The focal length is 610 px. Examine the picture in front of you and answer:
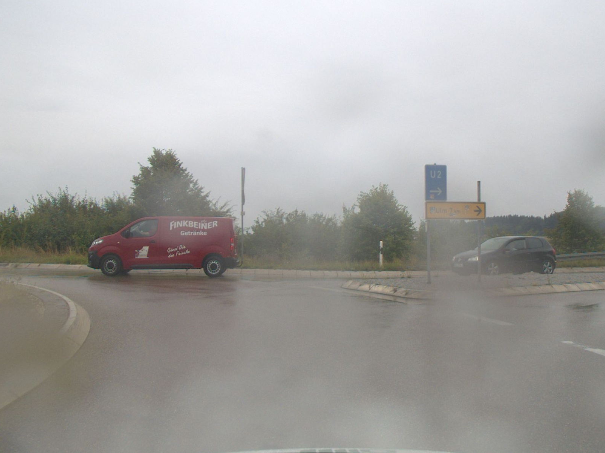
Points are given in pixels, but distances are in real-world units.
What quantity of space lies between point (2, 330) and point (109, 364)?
5.16 feet

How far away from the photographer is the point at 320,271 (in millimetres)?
22562

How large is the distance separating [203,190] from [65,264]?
8.81m

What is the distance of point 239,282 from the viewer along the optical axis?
1789 cm

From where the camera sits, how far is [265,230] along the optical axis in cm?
3127

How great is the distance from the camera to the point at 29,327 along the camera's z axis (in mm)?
8301

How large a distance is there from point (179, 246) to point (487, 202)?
9.74 m

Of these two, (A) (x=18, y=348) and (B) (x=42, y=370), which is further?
(A) (x=18, y=348)

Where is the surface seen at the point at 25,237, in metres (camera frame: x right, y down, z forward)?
(-14.49, 0.55, 32.26)

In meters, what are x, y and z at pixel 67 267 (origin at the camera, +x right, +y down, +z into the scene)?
(-9.19, 1.53, 24.13)

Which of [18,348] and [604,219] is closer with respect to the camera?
[18,348]

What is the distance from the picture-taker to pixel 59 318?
9.13 m

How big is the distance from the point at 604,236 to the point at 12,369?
125 feet

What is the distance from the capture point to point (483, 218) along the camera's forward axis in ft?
52.9

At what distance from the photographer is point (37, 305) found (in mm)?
10580

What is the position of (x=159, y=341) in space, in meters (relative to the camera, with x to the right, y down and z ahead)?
(-1.90, 1.47, 8.17)

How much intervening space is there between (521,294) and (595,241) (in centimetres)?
2595

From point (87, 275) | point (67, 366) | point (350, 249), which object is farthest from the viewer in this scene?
point (350, 249)

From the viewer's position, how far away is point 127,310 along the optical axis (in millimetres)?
11079

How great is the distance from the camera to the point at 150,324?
960cm

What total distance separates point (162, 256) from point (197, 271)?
2.82 metres

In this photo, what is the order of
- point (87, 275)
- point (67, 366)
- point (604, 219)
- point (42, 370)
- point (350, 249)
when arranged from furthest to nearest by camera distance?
point (604, 219) → point (350, 249) → point (87, 275) → point (67, 366) → point (42, 370)

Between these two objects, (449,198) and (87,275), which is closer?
(449,198)
